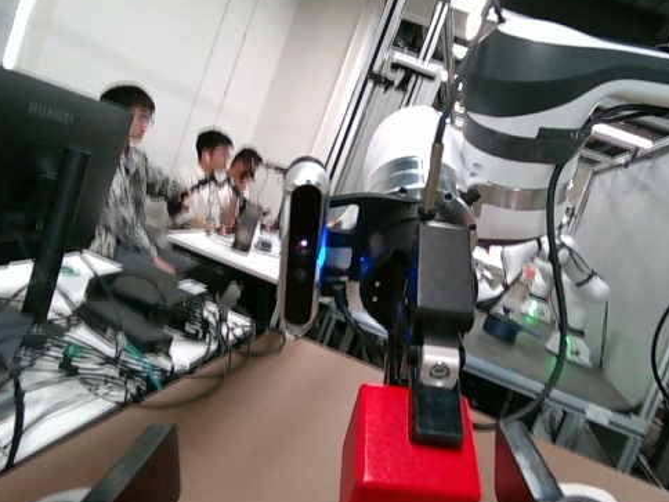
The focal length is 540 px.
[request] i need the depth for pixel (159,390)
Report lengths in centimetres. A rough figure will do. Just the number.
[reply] 90
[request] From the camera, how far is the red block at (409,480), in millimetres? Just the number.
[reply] 258
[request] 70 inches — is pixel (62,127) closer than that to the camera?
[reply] Yes.
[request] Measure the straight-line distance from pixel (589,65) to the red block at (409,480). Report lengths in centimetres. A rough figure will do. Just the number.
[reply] 33
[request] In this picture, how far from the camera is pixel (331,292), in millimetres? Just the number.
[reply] 390
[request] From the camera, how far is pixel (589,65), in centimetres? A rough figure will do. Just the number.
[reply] 40
